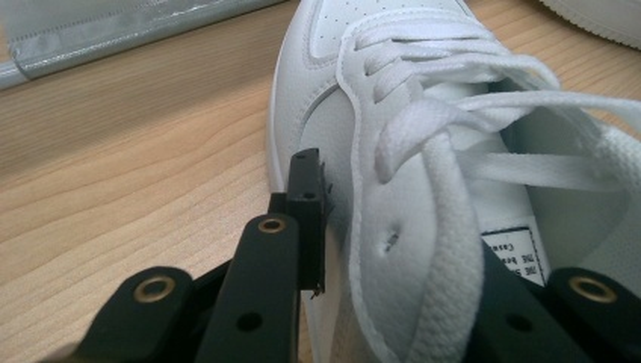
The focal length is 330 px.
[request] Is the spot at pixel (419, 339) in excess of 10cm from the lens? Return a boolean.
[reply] false
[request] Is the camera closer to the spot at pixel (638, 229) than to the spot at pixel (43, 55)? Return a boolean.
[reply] true
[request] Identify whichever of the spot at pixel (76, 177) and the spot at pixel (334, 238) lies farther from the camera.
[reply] the spot at pixel (76, 177)
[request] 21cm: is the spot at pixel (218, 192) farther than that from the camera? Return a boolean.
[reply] false
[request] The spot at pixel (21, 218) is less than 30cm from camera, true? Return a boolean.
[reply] true
